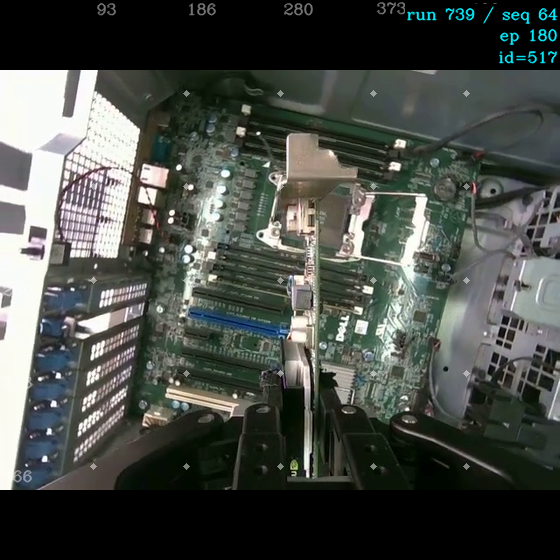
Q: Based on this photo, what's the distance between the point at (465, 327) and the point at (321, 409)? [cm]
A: 28.7
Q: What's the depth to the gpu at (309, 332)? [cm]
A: 15.1
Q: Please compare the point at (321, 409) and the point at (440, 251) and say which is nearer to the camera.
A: point at (321, 409)
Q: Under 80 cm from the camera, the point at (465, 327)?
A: yes
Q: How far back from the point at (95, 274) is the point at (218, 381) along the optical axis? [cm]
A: 8.5
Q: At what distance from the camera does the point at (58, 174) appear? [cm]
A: 18.5
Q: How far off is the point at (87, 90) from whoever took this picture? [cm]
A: 19.6
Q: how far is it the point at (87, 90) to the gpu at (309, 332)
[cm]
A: 18.7
